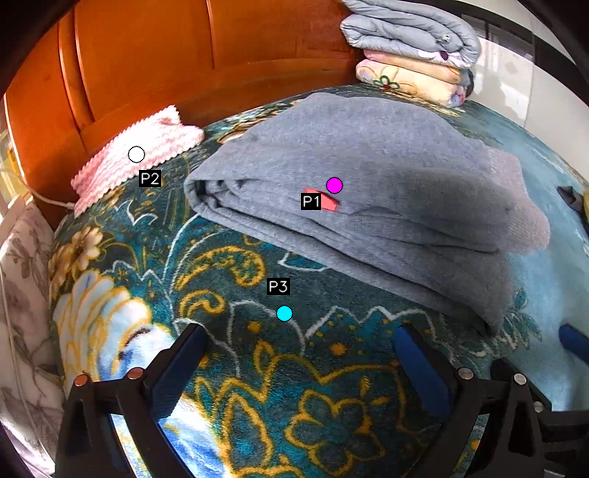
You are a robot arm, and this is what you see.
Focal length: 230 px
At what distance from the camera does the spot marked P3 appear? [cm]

Approximately 12 centimeters

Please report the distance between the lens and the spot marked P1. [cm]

Approximately 11 centimeters

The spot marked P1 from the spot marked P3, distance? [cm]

Approximately 7 centimeters

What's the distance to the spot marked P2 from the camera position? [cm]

Approximately 25 centimeters

